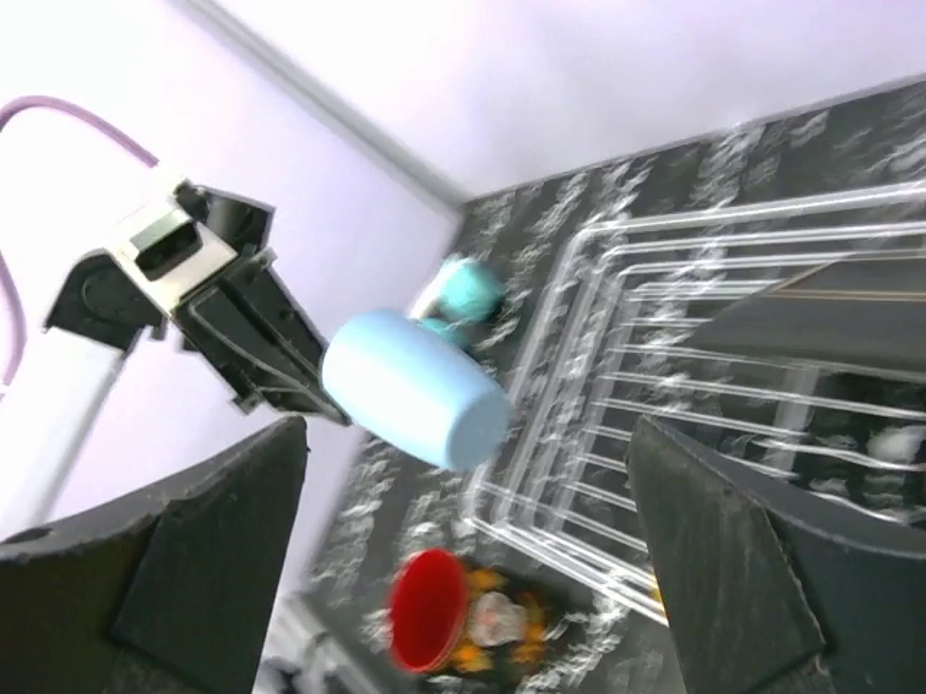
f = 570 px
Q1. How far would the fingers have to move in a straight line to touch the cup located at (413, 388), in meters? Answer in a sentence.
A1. Measured at the fingertips, my distance to the cup located at (413, 388) is 0.168 m.

